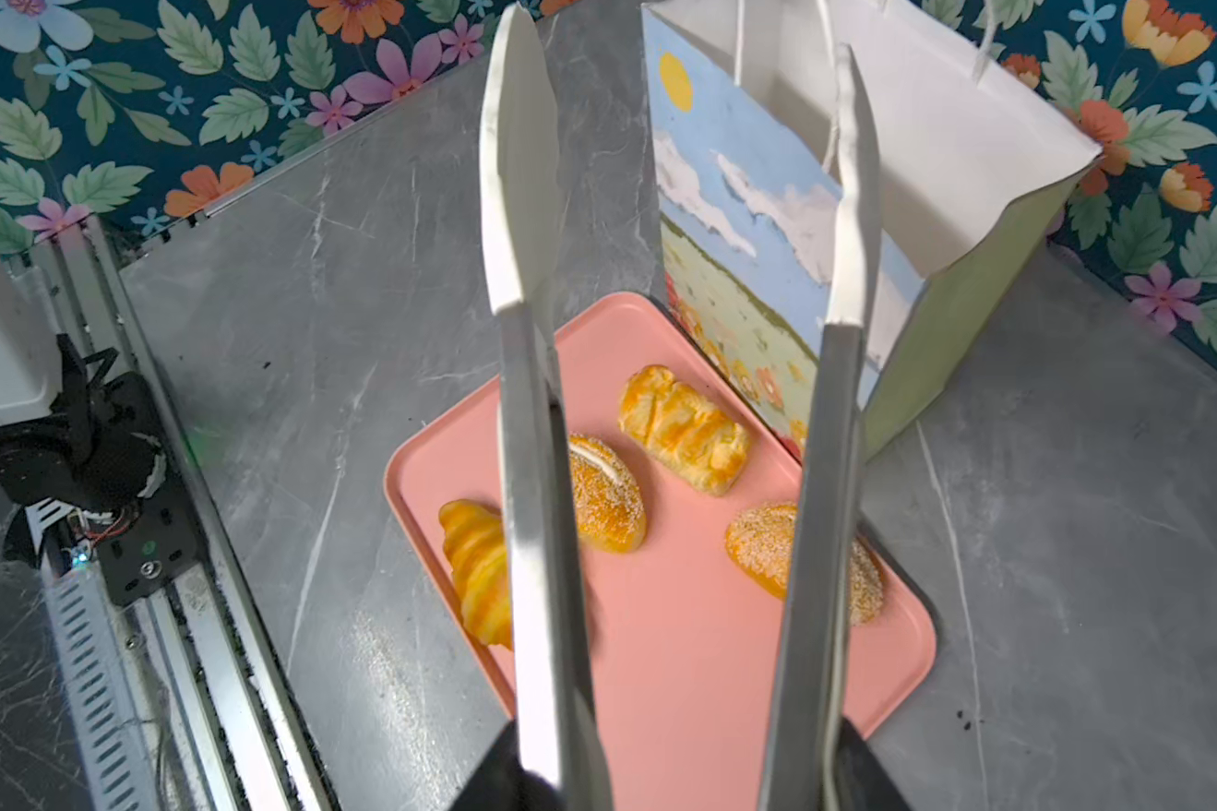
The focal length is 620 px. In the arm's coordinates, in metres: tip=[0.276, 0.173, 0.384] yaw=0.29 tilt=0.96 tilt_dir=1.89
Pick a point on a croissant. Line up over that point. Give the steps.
Croissant: at (672, 418)
Where the gripper would land: (696, 753)
Gap right in the image ≈ -0.011 m
Gap up in the image ≈ 0.211 m
Image right, in the arm's axes = (cos(yaw), sin(yaw)) = (cos(0.29), sin(0.29)) = (0.958, 0.286)
Image up, in the arm's axes = (-sin(yaw), cos(yaw)) = (-0.286, 0.958)
Move = gap right × image right + gap up × image up = -0.011 × (0.958, 0.286) + 0.211 × (-0.286, 0.958) = (-0.071, 0.199) m
Goal = tip + move = (0.276, 0.173) + (-0.071, 0.199) = (0.205, 0.372) m
Distance to move = √((-0.071)² + 0.199²) = 0.211 m
Lined up before moving (within 0.02 m)? 0.211 ≥ 0.02, so no
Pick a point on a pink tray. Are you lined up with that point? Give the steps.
Pink tray: at (684, 645)
Where the gripper would land: (696, 753)
Gap right in the image ≈ -0.007 m
Gap up in the image ≈ 0.065 m
Image right, in the arm's axes = (cos(yaw), sin(yaw)) = (cos(0.29), sin(0.29)) = (0.958, 0.286)
Image up, in the arm's axes = (-sin(yaw), cos(yaw)) = (-0.286, 0.958)
Move = gap right × image right + gap up × image up = -0.007 × (0.958, 0.286) + 0.065 × (-0.286, 0.958) = (-0.025, 0.060) m
Goal = tip + move = (0.276, 0.173) + (-0.025, 0.060) = (0.251, 0.233) m
Distance to move = √((-0.025)² + 0.060²) = 0.065 m
Lined up (within 0.02 m)? 0.065 ≥ 0.02, so no
